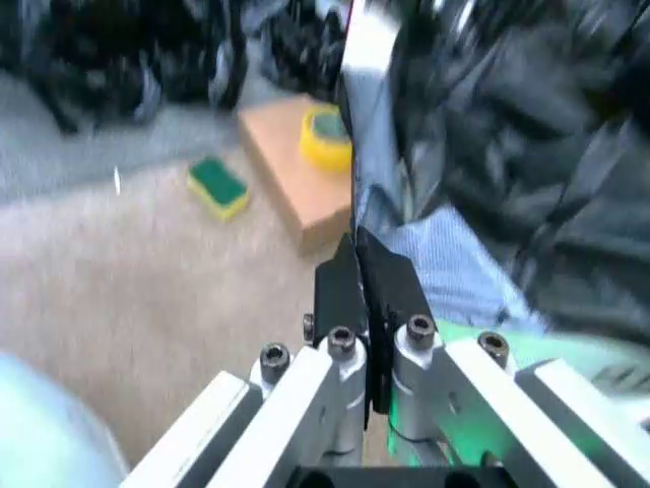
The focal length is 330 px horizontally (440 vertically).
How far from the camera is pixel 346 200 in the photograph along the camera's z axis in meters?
0.640

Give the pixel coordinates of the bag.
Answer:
[371,153]

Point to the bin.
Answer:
(537,355)

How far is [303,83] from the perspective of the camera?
0.897 meters

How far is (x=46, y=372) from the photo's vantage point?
42.9cm

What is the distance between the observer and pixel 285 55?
0.903 m

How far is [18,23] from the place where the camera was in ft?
1.950
